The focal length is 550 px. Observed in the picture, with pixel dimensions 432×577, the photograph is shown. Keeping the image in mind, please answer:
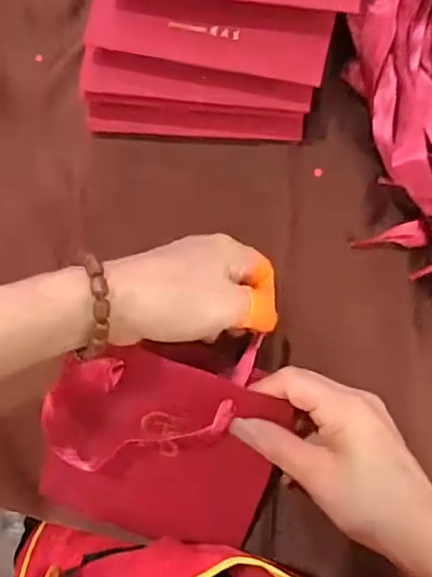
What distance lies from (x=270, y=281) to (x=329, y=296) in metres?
0.06

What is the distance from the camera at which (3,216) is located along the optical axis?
1.197 feet

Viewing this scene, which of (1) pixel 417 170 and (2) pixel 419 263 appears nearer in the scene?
(1) pixel 417 170

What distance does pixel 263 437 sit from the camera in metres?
0.30

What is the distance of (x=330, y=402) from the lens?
28.0cm

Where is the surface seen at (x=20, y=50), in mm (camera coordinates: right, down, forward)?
(-135, -162, 380)

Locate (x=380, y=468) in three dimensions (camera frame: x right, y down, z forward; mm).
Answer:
(80, 88, 272)

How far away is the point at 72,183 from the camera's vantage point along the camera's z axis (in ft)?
1.20

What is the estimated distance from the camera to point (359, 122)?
0.36 metres

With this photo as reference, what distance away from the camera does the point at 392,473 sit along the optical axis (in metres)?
0.27

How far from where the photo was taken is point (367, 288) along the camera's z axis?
0.36 metres

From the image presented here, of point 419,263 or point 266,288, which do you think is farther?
point 419,263

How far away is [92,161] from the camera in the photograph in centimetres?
36.7

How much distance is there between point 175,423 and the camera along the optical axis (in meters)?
0.32

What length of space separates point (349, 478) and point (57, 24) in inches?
13.46

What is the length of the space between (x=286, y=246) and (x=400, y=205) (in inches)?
2.96

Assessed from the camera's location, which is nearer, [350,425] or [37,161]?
[350,425]

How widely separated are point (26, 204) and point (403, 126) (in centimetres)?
24.0

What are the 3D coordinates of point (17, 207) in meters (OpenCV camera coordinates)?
(-0.134, -0.054, 0.367)

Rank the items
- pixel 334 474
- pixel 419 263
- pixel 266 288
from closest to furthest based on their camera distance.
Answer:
pixel 334 474 < pixel 266 288 < pixel 419 263

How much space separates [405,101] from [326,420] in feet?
0.62

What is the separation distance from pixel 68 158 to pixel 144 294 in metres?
0.16

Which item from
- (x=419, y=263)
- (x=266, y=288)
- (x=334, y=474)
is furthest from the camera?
(x=419, y=263)
